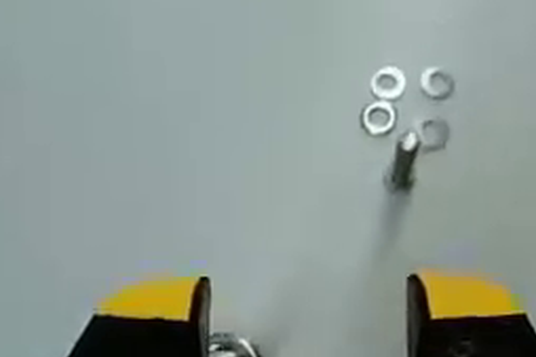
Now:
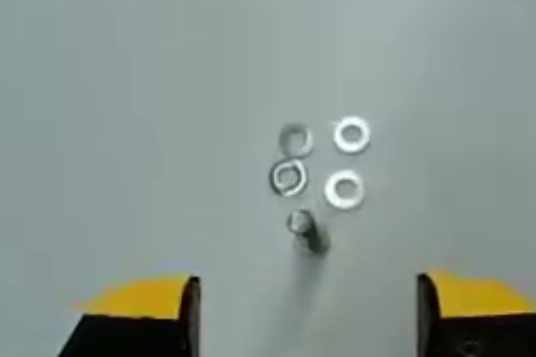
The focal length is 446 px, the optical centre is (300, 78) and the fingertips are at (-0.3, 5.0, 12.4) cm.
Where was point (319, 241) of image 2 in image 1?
[407, 176]
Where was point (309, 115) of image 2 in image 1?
[396, 62]
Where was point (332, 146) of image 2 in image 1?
[419, 91]
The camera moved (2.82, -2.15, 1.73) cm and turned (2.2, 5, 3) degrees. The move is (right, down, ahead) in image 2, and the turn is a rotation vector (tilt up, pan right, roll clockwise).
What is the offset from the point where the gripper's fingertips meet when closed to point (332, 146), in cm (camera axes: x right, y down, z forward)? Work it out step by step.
Same point in image 1: (419, 91)
Lens distortion: small
With the camera's turn undone = (419, 91) rotated by (-2.2, -5, -3) degrees = (379, 103)
Parallax in x = 379 − 332 = 47 px
Pixels from centre = 379 − 300 = 79 px
Depth = (focal length × move right − pixels from centre × move ahead) / parallax = (446 × 2.82 − 79 × 1.73) / 47 = (1257.72 − 136.67) / 47 = 1121.05 / 47 = 23.9 cm
Right of the camera = (x − centre x) × depth / focal length = (332 − 300) × 23.9 / 446 = 1.7 cm
Down from the camera = (y − centre y) × depth / focal length = (146 − 78) × 23.9 / 446 = 3.6 cm
From the fingertips = (right, down, depth) − fingertips = (1.7, 3.6, 23.9) − (-0.3, 5.0, 12.4) = (2.0, -1.4, 11.5) cm
Is that point where the fingertips would close? no
